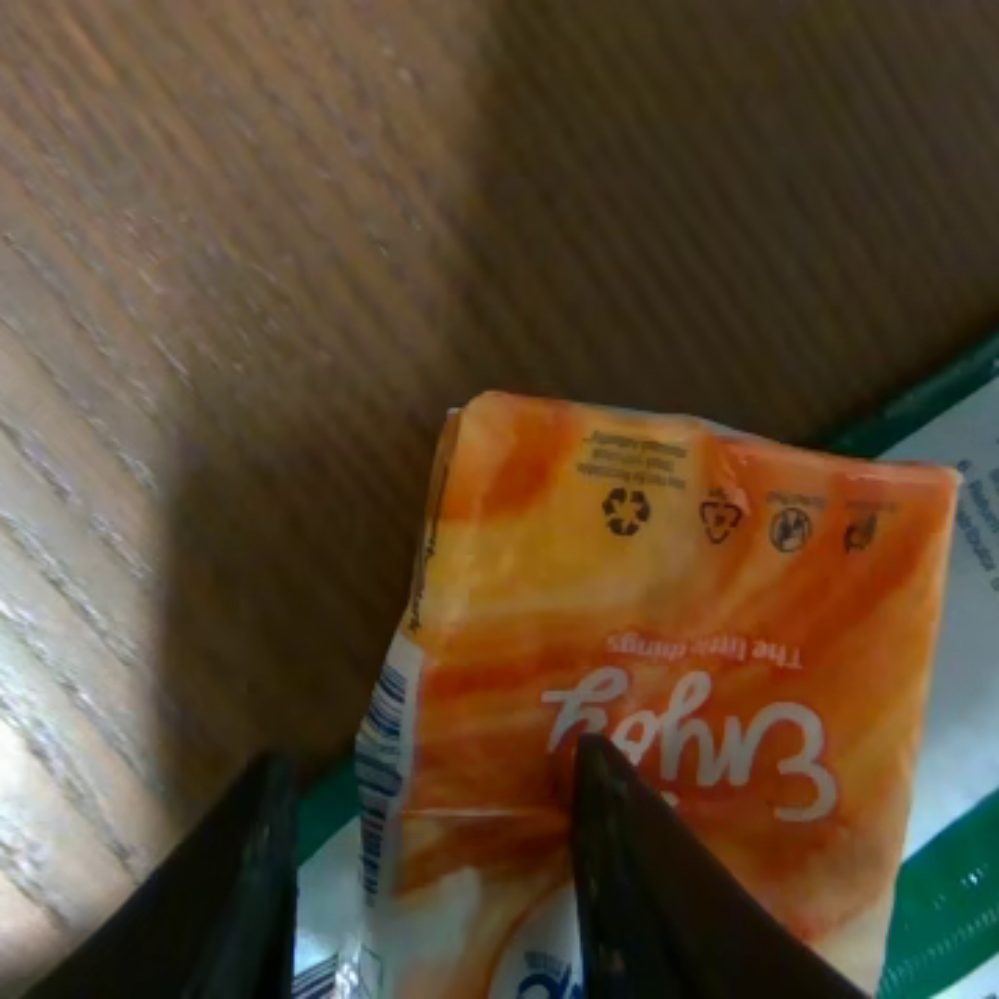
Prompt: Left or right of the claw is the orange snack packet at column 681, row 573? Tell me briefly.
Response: Measured against the claw, the orange snack packet at column 681, row 573 lies right.

